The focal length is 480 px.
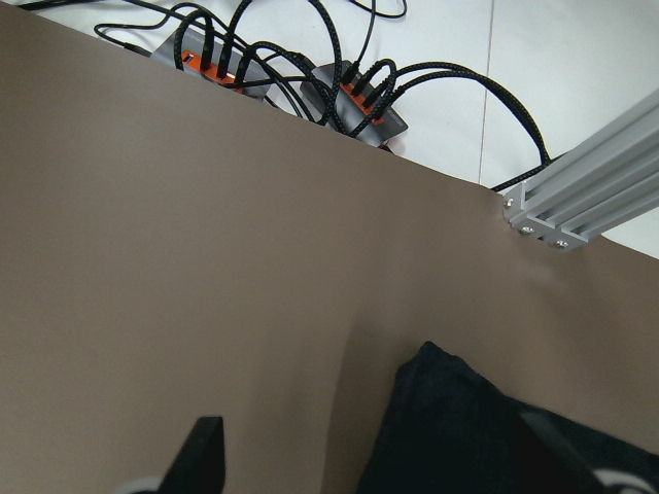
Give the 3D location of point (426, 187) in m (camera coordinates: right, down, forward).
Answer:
(0.078, -0.049, 0.385)

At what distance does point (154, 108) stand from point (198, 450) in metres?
0.27

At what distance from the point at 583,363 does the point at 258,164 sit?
11.20 inches

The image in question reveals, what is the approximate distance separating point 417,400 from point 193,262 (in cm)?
16.6

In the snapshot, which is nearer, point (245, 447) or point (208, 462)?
point (208, 462)

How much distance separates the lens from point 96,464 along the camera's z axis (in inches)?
9.15

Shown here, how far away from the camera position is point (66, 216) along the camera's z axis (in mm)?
279

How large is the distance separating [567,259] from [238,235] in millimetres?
279

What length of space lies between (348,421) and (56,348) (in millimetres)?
166

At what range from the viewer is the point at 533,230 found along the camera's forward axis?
39.4 cm

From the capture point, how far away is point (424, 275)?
1.149ft

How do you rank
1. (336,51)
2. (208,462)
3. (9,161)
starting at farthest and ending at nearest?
(336,51) → (9,161) → (208,462)

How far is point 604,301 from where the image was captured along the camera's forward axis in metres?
0.40

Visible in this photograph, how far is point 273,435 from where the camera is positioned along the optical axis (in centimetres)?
26.6

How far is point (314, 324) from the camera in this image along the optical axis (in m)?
0.30

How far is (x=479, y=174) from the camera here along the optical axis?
1.705 feet

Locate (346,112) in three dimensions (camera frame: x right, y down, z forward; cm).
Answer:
(1.5, -12.6, 44.2)

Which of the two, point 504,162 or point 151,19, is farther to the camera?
point 504,162

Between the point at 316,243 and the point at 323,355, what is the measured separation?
3.05 inches

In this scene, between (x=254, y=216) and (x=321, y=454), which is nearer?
(x=321, y=454)

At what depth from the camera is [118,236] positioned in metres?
0.29

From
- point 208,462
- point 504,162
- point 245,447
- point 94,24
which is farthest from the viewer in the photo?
point 504,162

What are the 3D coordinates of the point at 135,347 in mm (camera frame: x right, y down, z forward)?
(-107, 54, 263)
